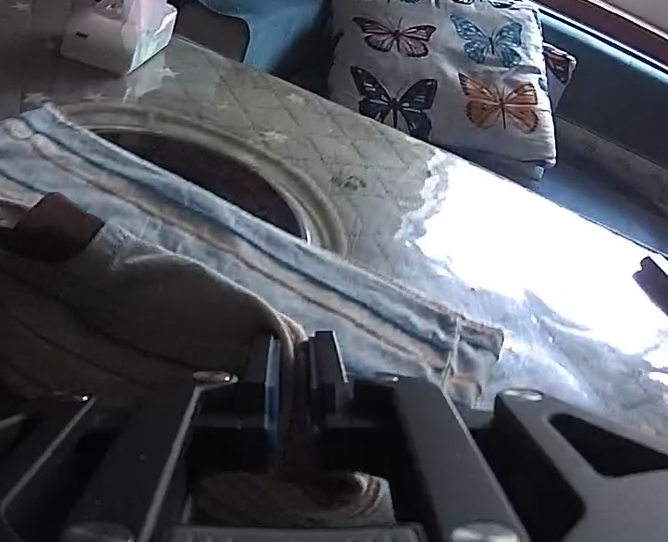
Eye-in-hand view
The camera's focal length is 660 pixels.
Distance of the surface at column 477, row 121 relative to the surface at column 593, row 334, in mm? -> 1149mm
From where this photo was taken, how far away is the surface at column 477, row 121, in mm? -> 1585mm
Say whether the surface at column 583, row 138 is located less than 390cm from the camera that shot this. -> yep
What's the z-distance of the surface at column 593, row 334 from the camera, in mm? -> 527mm
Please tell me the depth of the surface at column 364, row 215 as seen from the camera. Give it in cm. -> 57cm
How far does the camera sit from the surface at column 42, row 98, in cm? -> 56cm
